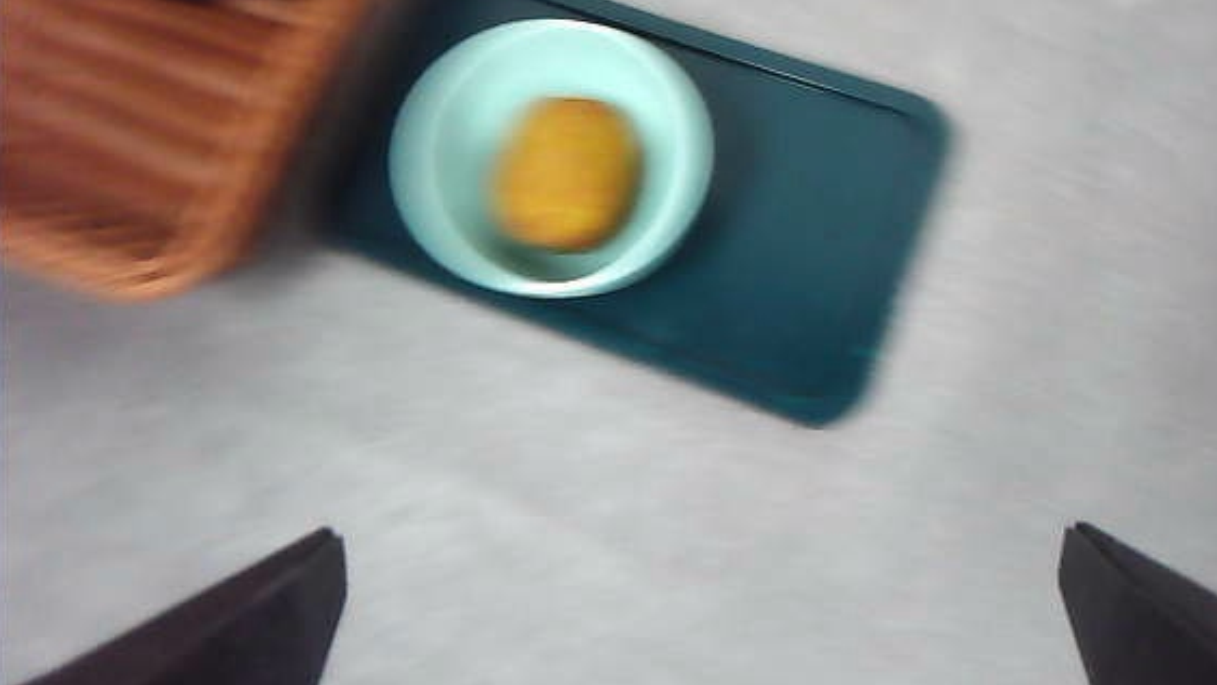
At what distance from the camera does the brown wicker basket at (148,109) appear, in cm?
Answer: 46.8 cm
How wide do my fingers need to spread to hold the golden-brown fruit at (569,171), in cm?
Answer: 6.0 cm
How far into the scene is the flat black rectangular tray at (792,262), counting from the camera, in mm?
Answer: 433 mm
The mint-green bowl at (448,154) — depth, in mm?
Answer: 409 mm
